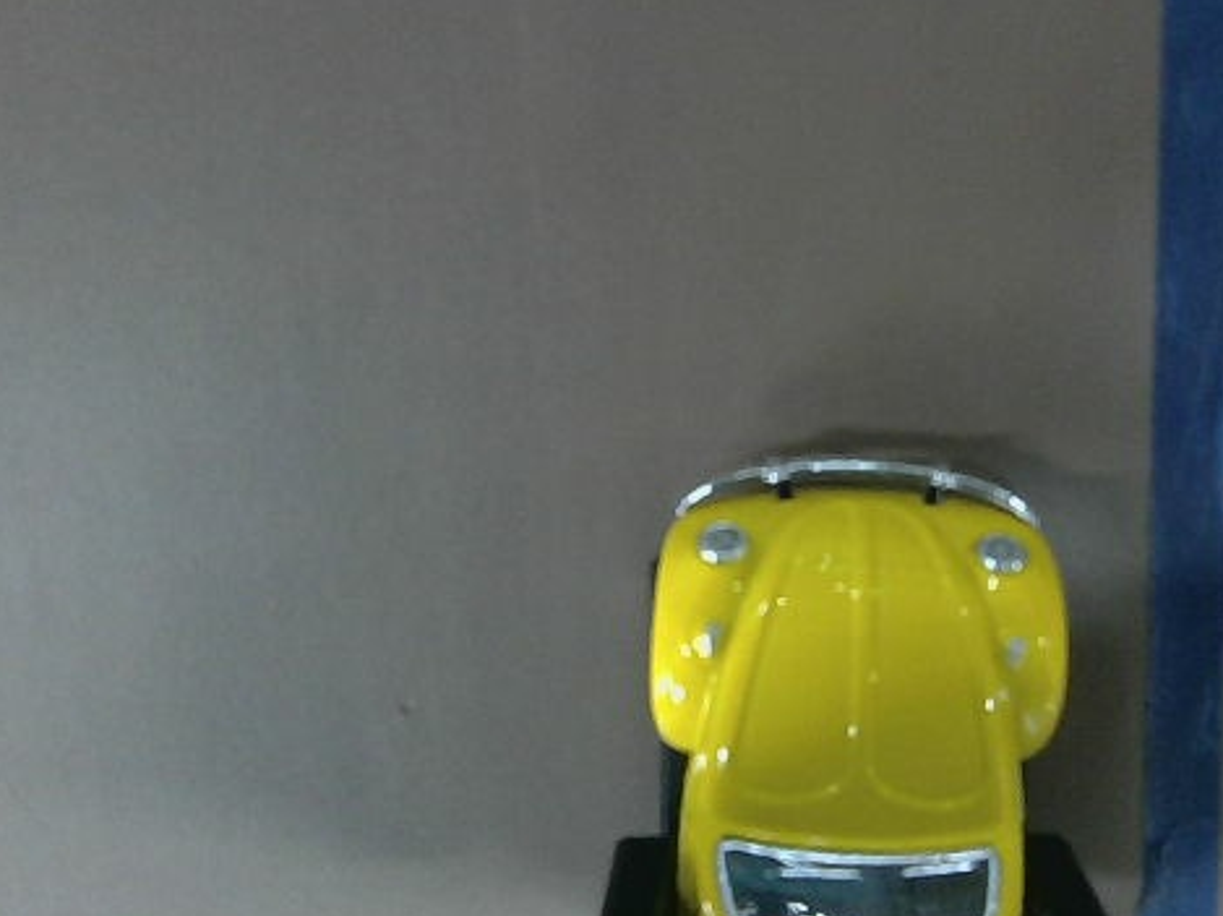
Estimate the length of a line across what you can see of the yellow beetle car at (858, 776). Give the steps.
Real size ≈ 3.5 cm
Opposite edges: (687, 776), (1018, 776)
Size in the image = 1018 − 687 = 331 px
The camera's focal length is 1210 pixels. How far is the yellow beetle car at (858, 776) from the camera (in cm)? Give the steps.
Distance = focal length × real size ÷ size in the image = 1210 × 3.5 ÷ 331 = 12.8 cm
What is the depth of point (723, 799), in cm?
12.6
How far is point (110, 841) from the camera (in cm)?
16.5
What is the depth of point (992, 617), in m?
0.135
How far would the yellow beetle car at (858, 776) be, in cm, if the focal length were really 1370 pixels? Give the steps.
Distance = focal length × real size ÷ size in the image = 1370 × 3.5 ÷ 331 = 14.5 cm
